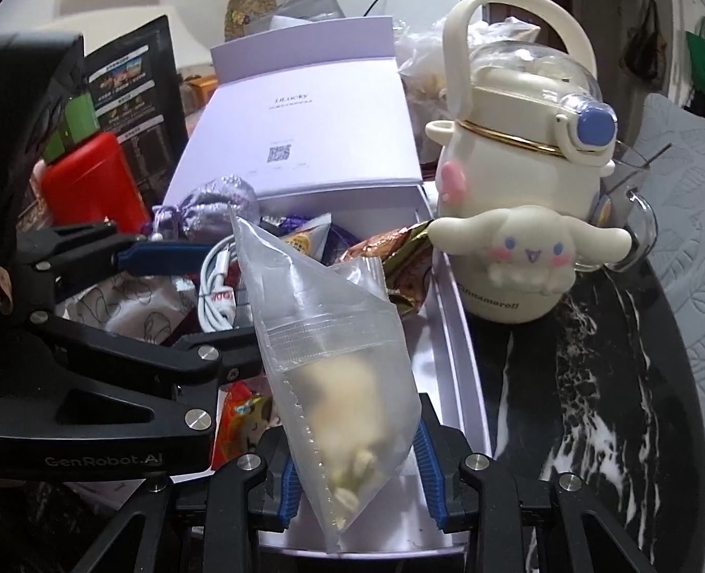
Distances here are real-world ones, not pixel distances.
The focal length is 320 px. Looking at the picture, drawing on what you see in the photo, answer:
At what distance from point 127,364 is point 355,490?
7.3 cm

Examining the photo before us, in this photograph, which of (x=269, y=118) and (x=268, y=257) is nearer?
(x=268, y=257)

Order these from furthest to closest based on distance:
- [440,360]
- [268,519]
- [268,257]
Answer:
[440,360], [268,257], [268,519]

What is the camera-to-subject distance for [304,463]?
0.224 feet

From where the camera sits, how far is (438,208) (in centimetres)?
16.5

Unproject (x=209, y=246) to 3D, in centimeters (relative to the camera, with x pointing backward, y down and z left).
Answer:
(-16.7, -2.4, 8.1)

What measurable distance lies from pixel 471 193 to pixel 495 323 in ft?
0.31

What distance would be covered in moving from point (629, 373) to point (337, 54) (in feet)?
1.39

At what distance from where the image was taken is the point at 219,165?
254 millimetres

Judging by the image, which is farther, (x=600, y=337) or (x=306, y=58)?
(x=306, y=58)

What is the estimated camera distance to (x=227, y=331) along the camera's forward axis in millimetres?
107

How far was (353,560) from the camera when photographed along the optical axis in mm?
103

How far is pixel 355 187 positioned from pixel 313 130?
80mm

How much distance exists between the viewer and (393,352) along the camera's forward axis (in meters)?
0.08

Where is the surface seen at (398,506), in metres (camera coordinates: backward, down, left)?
(-0.119, 0.100, -0.020)

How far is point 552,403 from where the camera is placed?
147 mm

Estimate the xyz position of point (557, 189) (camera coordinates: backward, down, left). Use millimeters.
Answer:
(-116, -46, -90)

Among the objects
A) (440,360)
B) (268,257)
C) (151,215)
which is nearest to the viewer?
(268,257)

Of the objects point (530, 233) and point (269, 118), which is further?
point (269, 118)

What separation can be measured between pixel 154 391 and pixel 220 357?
24 millimetres

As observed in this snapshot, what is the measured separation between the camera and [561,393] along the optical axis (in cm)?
15.0

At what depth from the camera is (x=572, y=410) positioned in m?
0.14

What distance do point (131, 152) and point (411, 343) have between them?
378 millimetres
